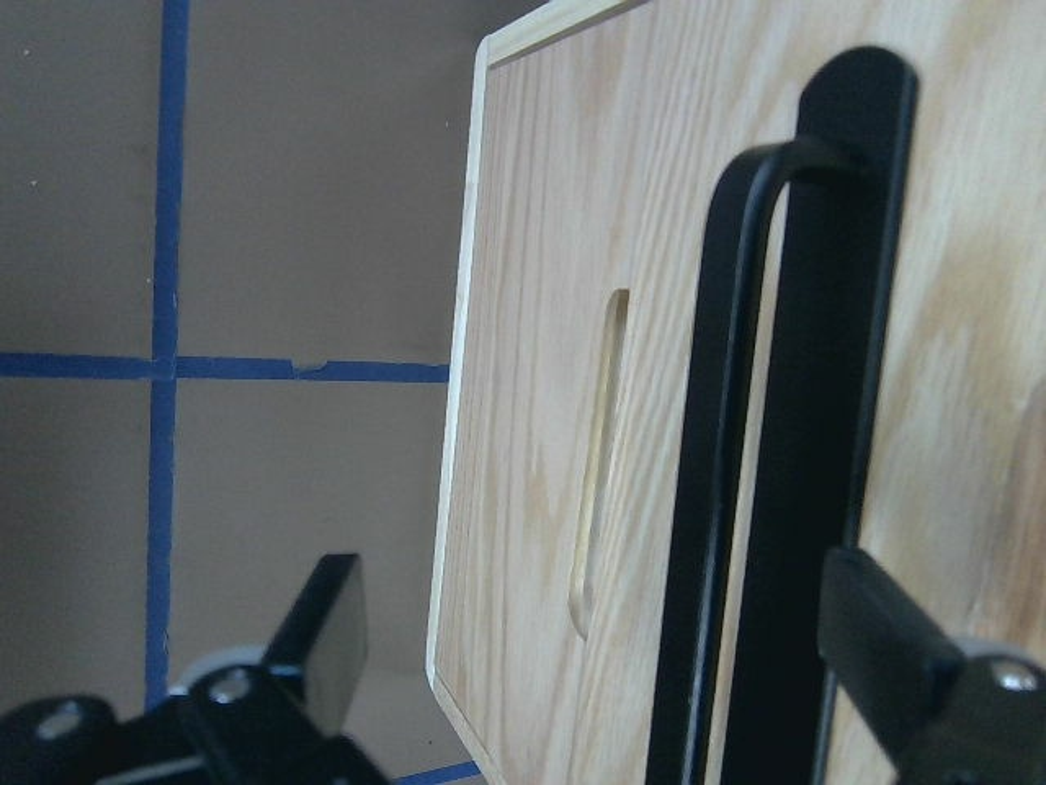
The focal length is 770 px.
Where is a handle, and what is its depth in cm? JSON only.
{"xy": [844, 162], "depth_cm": 15.8}
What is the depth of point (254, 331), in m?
0.346
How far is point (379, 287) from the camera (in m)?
0.367
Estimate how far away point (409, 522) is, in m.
0.398
